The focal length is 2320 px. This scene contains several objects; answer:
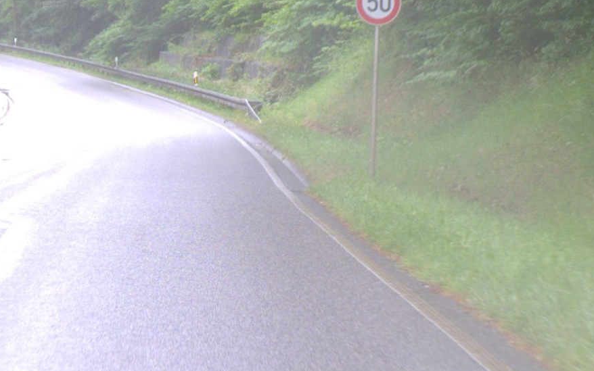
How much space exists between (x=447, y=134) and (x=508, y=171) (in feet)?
39.0

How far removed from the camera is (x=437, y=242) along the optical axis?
19732 millimetres

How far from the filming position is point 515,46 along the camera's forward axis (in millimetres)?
48423

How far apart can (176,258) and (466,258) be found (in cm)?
263

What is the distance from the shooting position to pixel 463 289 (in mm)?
16242

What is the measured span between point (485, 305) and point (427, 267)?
3004 mm

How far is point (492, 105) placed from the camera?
4644cm

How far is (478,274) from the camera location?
16669mm

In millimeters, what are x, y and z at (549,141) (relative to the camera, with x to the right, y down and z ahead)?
(3914, -680, 36283)

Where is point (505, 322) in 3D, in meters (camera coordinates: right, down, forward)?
(1.27, 0.83, 14.24)

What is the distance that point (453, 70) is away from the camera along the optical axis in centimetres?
5341

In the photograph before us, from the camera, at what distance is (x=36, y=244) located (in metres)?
20.2

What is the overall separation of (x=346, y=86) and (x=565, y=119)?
98.9 ft

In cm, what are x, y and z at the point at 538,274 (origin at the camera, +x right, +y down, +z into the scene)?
(156, 57, 1507)

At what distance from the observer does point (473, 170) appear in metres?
36.6

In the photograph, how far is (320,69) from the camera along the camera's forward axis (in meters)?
73.2
